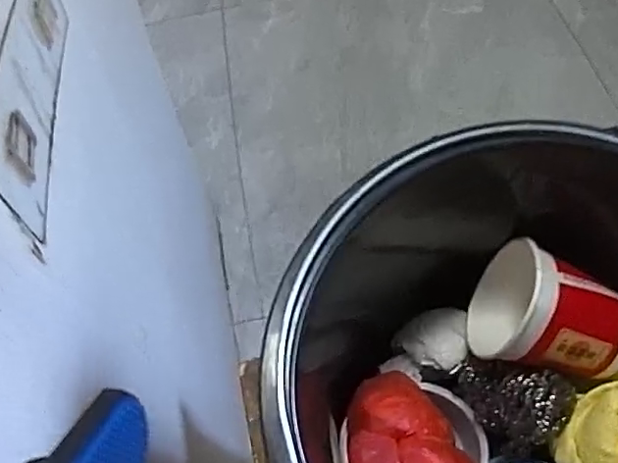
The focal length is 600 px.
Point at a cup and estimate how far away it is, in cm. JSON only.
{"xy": [536, 309], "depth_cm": 29.0}
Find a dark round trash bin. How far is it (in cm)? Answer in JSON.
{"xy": [405, 242], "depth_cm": 30.3}
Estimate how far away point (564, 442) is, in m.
0.312
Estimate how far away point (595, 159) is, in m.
0.278
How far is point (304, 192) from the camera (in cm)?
104.0
